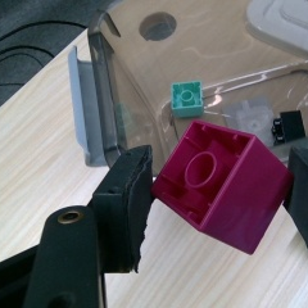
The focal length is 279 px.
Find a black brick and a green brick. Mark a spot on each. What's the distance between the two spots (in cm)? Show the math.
Black brick: at (290, 126), depth ≈ 25.5 cm
Green brick: at (187, 98), depth ≈ 29.5 cm
Offset across the image ≈ 10.1 cm
Depth offset = 29.5 − 25.5 = 4.0 cm
Straight-line distance = √(offset across the image² + depth offset²) = √(10.1² + 4.0²) = 10.9 cm
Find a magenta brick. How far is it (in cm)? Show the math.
Location: (220, 185)
Edges: (173, 153), (276, 211)
Size in the image = √((276 − 173)² + (211 − 153)²) = 118 px
Real size ≈ 4.1 cm
Distance = focal length × real size ÷ size in the image = 279 × 4.1 ÷ 118 = 9.7 cm
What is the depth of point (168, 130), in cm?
30.7
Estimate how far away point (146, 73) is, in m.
0.340
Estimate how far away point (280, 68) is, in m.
0.320
